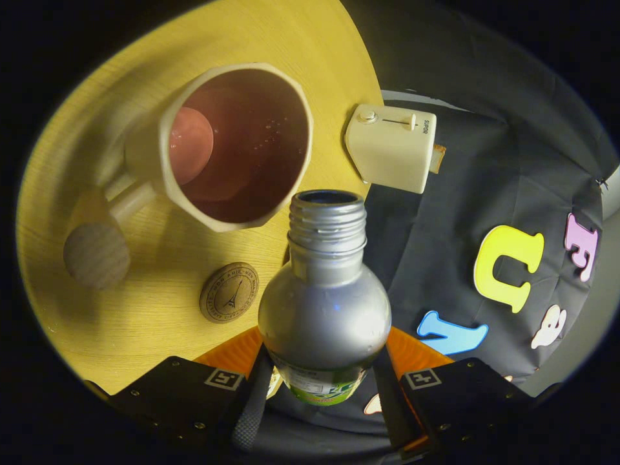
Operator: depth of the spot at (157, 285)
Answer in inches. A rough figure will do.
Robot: 7 in
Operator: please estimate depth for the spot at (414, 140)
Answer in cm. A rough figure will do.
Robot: 30 cm
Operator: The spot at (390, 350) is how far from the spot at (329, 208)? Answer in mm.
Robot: 91 mm
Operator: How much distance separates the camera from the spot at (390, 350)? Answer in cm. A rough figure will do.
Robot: 9 cm
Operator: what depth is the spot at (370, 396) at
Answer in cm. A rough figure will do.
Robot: 54 cm
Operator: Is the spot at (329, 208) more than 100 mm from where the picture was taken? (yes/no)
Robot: no
